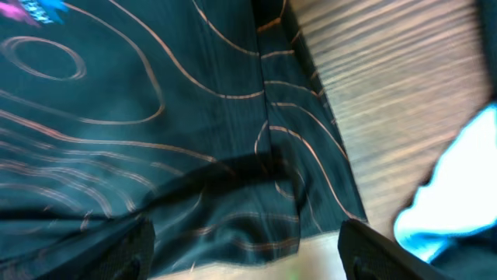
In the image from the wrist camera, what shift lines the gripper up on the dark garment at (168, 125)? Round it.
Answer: Left by 0.04 meters / up by 0.03 meters
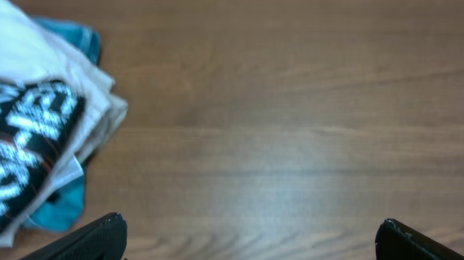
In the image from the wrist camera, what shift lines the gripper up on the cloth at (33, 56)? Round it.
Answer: Left by 0.29 meters / up by 0.01 meters
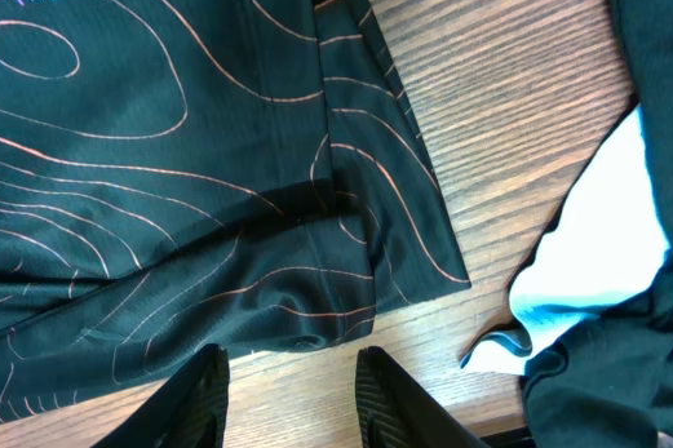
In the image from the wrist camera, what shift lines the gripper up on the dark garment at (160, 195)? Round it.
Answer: Left by 0.05 meters / up by 0.01 meters
